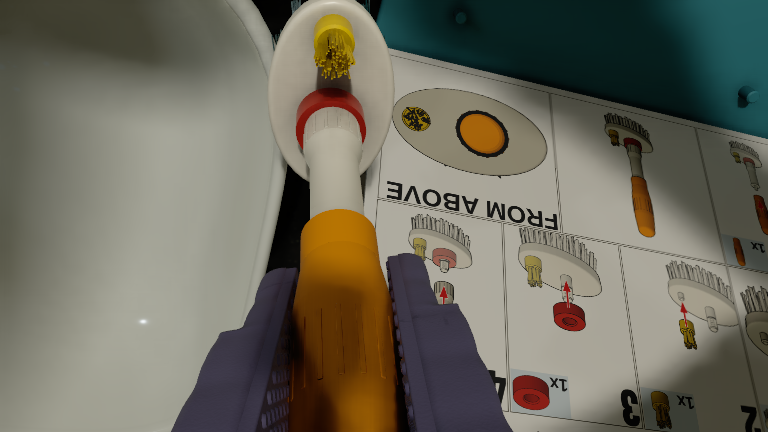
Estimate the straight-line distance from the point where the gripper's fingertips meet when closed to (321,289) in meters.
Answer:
0.041

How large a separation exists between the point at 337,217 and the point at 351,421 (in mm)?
72

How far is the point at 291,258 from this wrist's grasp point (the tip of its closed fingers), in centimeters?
31.4

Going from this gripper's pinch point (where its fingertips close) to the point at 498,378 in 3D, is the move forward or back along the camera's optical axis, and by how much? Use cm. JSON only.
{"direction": "forward", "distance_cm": 12.3}

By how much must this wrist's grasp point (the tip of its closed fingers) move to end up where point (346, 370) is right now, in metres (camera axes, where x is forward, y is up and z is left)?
(-0.061, -0.009, -0.003)

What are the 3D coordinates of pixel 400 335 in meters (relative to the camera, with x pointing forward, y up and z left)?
(0.147, -0.028, -0.004)

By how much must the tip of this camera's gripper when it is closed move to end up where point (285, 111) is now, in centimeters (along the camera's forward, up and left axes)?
(5.3, 6.8, 2.8)

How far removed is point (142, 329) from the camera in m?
0.478

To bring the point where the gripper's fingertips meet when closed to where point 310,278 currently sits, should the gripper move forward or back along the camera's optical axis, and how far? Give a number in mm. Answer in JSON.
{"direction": "back", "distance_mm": 33}

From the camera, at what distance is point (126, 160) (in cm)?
43.4

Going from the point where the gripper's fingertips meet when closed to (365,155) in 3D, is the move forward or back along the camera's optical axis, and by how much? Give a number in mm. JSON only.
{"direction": "forward", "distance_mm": 70}

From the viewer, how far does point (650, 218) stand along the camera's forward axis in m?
0.408

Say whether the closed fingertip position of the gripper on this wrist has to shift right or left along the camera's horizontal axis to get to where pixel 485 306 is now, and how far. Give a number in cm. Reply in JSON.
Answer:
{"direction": "right", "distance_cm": 6.7}

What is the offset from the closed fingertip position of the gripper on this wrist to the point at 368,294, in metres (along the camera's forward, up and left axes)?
(-0.040, 0.005, -0.008)

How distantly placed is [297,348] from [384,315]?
24mm

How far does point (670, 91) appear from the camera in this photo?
1.494 feet

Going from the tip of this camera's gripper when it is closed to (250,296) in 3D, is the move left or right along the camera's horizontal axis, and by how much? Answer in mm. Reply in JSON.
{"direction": "left", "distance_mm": 67}

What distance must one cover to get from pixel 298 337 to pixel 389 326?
2.3 cm

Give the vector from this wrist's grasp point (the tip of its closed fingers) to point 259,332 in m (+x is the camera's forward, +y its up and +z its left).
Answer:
(-0.052, -0.002, 0.018)

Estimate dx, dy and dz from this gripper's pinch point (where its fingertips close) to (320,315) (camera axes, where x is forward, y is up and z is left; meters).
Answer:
(-0.047, 0.001, 0.004)
